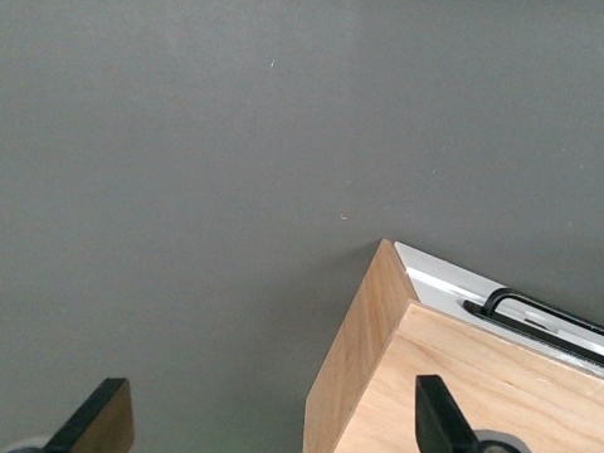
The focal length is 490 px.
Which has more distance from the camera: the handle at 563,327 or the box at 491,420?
the handle
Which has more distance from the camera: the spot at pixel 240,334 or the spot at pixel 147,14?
the spot at pixel 240,334
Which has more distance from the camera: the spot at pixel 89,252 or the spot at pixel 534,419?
the spot at pixel 89,252
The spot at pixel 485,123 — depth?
580 millimeters
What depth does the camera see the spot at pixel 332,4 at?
556 millimeters
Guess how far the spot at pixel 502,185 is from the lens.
596 millimeters
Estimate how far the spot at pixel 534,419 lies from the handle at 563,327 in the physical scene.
116 millimeters
